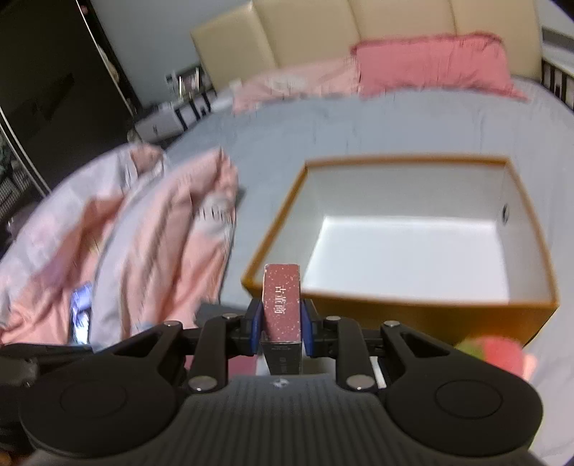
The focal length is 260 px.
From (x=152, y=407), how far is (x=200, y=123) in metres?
1.484

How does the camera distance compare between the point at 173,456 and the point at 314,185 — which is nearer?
the point at 173,456

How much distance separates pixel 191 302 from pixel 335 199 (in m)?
0.272

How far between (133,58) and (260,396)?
239.5 cm

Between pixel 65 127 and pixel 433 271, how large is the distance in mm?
2183

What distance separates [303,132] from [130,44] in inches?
73.21

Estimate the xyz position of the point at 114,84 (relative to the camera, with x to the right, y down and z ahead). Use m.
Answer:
(-1.350, -1.277, 1.561)

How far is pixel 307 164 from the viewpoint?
0.379 m

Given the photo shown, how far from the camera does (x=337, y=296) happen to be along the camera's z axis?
21.8cm

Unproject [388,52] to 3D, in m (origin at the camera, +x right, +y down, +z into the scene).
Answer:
(0.449, -0.804, 0.857)

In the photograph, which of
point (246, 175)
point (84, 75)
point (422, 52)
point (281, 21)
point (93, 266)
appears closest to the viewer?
point (93, 266)

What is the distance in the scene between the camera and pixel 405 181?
1.112 feet

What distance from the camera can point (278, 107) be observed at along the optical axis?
1.036 metres

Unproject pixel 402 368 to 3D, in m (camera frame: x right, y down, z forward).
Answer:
(0.034, 0.036, 0.065)

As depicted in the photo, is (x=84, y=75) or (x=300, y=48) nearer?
(x=300, y=48)

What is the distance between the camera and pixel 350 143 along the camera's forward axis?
0.628 metres

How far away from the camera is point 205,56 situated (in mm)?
1296

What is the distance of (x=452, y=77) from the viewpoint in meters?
0.714

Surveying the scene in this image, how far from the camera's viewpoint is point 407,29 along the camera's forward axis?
82.5 centimetres

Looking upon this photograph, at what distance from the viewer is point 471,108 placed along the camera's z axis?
0.592m

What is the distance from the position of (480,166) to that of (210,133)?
42.20 inches

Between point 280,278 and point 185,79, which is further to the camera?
point 185,79

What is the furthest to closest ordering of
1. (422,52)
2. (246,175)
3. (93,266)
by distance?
(422,52)
(246,175)
(93,266)
